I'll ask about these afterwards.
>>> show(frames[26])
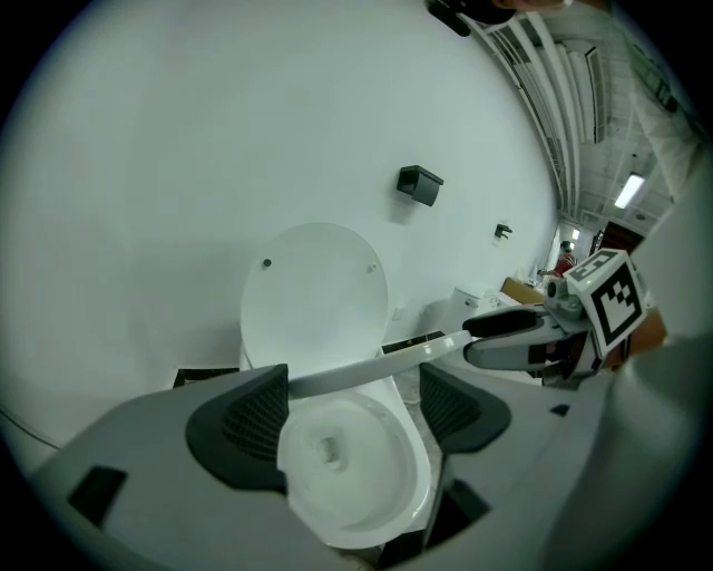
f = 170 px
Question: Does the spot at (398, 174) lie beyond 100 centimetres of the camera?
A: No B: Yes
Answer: A: No

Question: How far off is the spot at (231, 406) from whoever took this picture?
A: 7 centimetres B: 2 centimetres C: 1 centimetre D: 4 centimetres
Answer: D: 4 centimetres

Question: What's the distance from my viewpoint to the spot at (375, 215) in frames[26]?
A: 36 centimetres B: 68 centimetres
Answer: B: 68 centimetres

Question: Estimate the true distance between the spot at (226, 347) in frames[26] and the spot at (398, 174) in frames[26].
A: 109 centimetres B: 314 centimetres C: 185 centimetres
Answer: A: 109 centimetres

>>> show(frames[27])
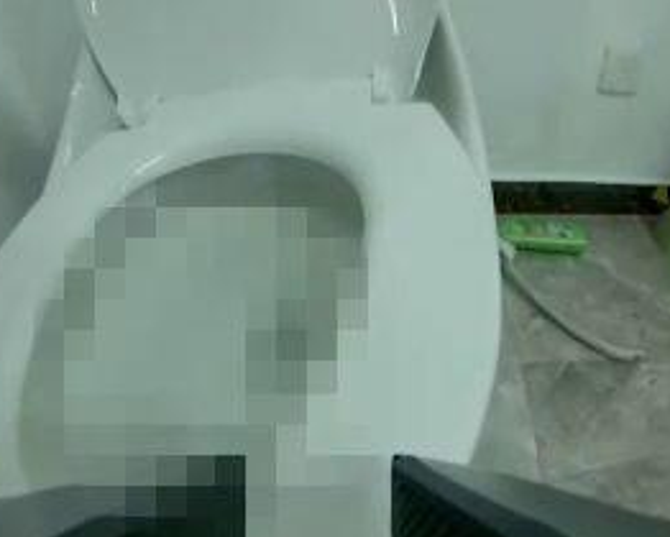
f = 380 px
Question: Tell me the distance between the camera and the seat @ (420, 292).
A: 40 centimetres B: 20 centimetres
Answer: B: 20 centimetres

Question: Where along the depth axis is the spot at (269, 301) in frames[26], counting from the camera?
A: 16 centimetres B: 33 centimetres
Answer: B: 33 centimetres

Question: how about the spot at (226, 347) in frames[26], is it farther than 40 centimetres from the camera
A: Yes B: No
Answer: A: Yes

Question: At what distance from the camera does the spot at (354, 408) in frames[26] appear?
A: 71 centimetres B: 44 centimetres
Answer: B: 44 centimetres

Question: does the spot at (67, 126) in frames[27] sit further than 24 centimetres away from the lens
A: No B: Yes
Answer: B: Yes

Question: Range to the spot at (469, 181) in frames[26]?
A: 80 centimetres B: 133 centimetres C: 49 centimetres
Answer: A: 80 centimetres

